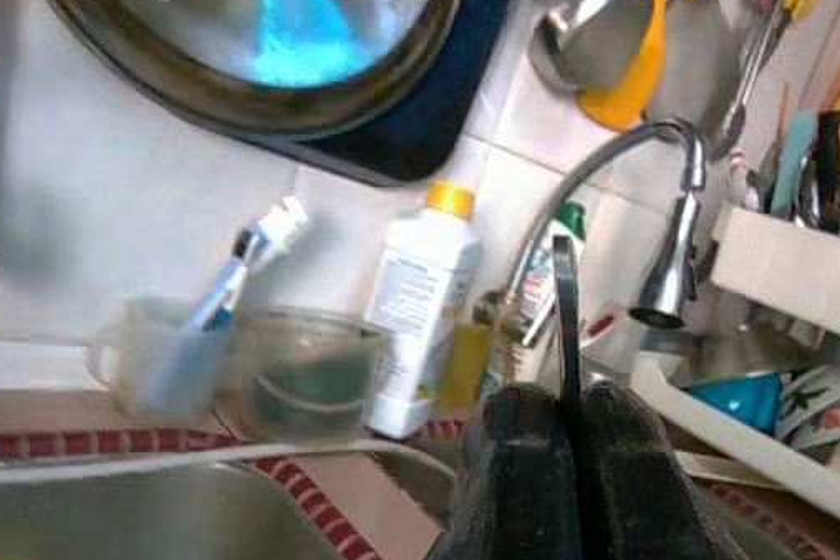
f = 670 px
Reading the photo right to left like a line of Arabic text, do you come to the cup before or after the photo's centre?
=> after
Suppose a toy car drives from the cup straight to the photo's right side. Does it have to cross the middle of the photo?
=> yes
